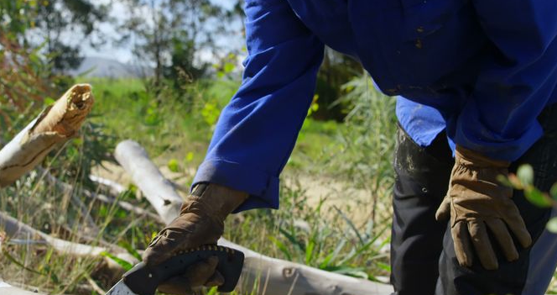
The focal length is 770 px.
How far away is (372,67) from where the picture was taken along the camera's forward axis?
6.67ft

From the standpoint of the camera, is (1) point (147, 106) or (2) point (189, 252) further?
(1) point (147, 106)

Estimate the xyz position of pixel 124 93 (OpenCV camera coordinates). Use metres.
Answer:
(-2.17, -0.76, 10.81)

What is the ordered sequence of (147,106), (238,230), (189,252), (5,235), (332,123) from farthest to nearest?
(332,123), (147,106), (238,230), (5,235), (189,252)

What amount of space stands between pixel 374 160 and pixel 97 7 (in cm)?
1476

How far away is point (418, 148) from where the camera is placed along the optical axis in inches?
90.6

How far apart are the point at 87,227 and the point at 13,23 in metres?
2.83

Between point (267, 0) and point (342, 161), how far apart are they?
3.20 metres

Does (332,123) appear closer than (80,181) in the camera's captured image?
No

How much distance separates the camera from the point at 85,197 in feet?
15.0

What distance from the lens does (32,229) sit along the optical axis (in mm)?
3659

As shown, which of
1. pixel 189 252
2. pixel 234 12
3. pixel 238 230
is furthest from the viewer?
pixel 234 12

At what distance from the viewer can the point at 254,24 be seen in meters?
2.27

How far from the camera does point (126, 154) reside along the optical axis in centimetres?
441

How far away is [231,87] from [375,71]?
397cm

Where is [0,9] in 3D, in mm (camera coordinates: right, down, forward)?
(-2202, -1091, 6030)

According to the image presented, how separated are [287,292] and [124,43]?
13824 mm

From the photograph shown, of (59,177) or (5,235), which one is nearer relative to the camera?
(5,235)

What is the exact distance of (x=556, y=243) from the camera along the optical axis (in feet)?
6.58

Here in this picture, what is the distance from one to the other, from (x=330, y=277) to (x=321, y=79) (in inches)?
437

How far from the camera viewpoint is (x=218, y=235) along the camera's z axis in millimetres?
2139

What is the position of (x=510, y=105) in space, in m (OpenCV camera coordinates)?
(0.53, -0.10, 1.81)

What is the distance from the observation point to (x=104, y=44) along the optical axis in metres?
17.3
